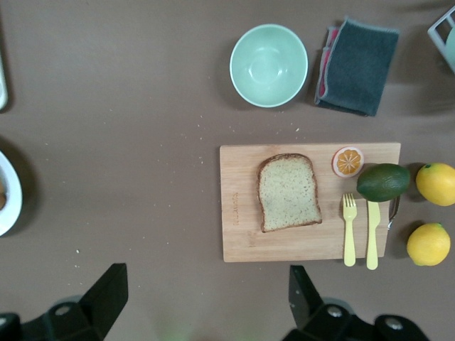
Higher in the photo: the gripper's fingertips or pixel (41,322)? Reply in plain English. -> In the photo, the gripper's fingertips appear higher than pixel (41,322).
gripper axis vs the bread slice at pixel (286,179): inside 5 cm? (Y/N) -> N
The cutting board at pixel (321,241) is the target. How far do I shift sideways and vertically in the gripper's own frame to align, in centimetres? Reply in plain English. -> In the gripper frame, pointing the fingers straight at the cutting board at pixel (321,241) calls for a shift of 19.9 cm right and 12.4 cm down.
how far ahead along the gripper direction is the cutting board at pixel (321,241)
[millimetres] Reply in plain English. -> The gripper's remaining advance to be level with the cutting board at pixel (321,241) is 372 mm.
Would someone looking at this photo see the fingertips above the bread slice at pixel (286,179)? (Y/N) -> N.
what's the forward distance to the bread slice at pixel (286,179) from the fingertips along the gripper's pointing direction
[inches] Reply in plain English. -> The axial distance from the jaws to the bread slice at pixel (286,179) is 12.9 in.
